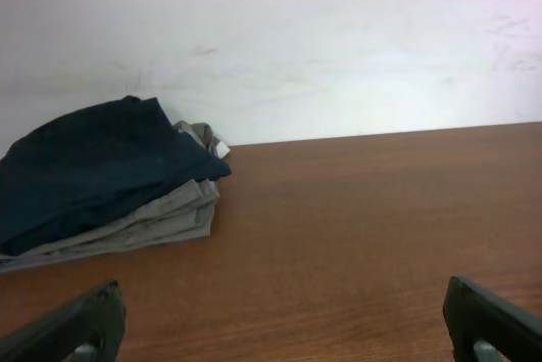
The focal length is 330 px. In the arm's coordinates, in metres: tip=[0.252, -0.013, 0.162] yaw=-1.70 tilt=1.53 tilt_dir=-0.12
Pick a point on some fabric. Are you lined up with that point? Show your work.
Fabric: pixel (105, 159)
Where the gripper would land if lowered vertically: below the image
Error right in the image: about -0.249 m
Error up in the image: about 0.336 m
Image right, in the arm's axes = (cos(yaw), sin(yaw)) = (cos(-1.70), sin(-1.70)) = (-0.129, -0.992)
Image up, in the arm's axes = (-sin(yaw), cos(yaw)) = (0.992, -0.129)
Move = error right * image right + error up * image up = -0.249 * (-0.129, -0.992) + 0.336 * (0.992, -0.129) = (0.365, 0.204) m
New position = tip + move = (0.252, -0.013) + (0.365, 0.204) = (0.617, 0.191) m
Length of the move = sqrt(0.365^2 + 0.204^2) = 0.418 m
Lined up (within 0.02 m)? 0.418 >= 0.02, so no
